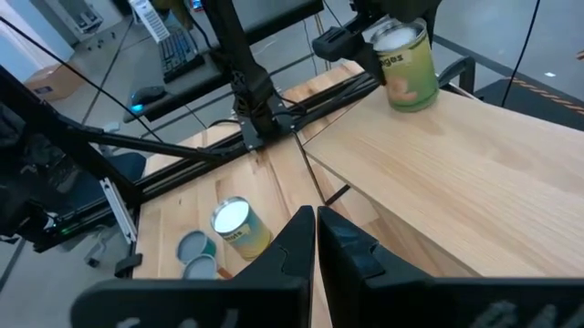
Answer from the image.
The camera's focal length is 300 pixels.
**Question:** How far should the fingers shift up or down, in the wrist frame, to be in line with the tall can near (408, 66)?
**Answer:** up: 4.2cm

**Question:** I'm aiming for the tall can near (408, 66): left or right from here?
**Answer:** right

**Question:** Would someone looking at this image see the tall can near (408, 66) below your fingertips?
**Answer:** no

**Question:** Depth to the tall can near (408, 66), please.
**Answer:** 35.9cm

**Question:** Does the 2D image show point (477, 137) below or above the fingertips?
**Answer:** above

